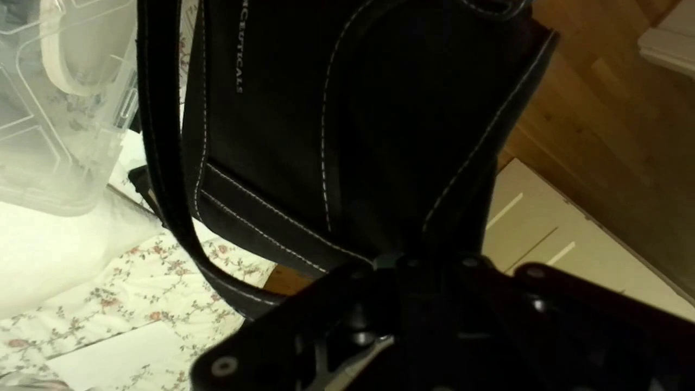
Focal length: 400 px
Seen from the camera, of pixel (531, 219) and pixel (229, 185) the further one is pixel (531, 219).
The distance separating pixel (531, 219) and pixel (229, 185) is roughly 208 centimetres.
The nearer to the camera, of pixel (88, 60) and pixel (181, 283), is pixel (88, 60).
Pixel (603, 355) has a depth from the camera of 10 centimetres.
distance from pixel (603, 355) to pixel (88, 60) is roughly 49 centimetres
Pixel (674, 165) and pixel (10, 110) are 328 centimetres apart.
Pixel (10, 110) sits 42 centimetres from the camera.
